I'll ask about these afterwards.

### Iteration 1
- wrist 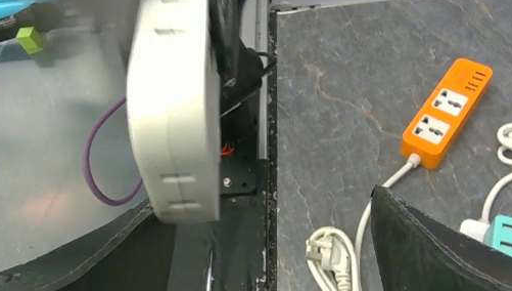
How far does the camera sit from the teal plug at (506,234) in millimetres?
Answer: 378
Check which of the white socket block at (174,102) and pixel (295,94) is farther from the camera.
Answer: pixel (295,94)

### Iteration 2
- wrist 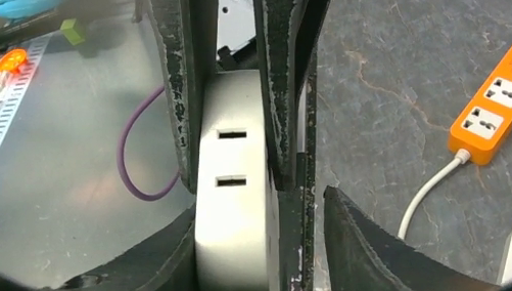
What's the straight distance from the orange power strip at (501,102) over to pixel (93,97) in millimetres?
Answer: 563
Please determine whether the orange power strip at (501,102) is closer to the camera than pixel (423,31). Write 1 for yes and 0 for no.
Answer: 1
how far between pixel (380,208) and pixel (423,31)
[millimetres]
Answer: 274
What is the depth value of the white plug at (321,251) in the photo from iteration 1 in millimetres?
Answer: 448
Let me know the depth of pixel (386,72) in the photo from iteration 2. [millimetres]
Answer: 573
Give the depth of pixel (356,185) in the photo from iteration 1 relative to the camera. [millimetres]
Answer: 518
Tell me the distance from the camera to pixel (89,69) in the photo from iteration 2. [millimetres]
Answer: 729
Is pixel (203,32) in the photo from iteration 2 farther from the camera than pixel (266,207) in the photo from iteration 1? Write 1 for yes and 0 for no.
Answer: 0
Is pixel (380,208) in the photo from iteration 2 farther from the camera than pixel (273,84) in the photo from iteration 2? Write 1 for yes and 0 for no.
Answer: 1
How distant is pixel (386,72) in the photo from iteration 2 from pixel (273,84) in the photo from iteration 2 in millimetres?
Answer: 503
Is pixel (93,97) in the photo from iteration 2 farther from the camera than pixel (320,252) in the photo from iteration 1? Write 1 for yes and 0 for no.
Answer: 1
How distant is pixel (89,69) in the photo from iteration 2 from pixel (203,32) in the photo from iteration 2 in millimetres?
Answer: 667
